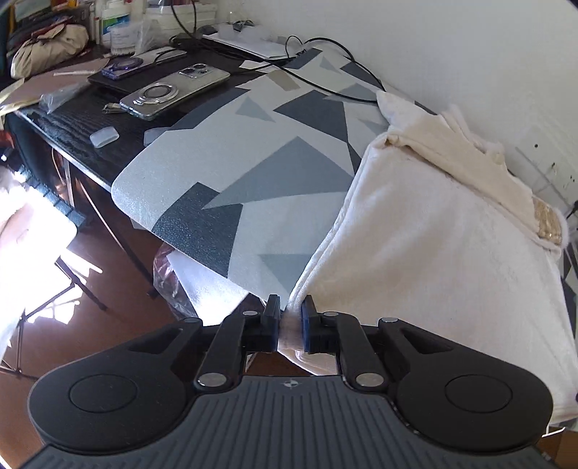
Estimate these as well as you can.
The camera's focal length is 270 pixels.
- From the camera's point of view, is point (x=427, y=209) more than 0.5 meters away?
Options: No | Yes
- No
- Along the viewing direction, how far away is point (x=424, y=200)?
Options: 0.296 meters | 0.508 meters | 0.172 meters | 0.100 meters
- 0.296 meters
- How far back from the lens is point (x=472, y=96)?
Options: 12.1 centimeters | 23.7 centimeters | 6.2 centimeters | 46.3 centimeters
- 46.3 centimeters
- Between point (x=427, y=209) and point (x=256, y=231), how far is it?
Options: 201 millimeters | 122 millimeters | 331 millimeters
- 201 millimeters
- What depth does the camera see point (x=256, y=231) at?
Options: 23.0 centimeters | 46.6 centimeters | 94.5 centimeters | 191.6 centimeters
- 23.0 centimeters
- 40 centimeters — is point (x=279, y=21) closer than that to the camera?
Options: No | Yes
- No
